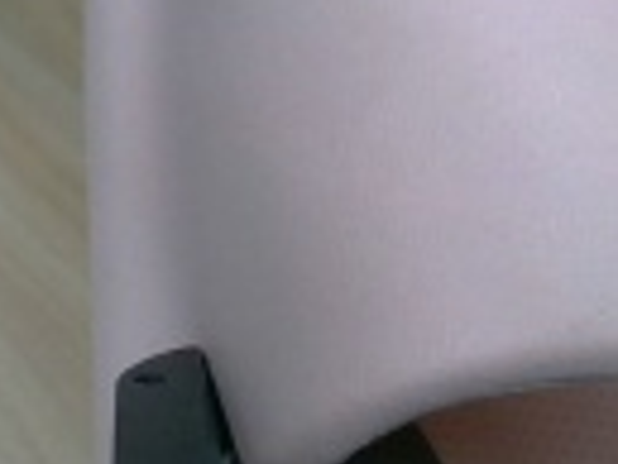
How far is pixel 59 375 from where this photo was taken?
0.336 m

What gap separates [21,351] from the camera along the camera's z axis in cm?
33.6

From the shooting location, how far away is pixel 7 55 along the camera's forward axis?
368 millimetres

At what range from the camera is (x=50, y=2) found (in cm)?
37.5

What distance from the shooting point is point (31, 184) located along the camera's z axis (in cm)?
35.5

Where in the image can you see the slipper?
(553, 145)
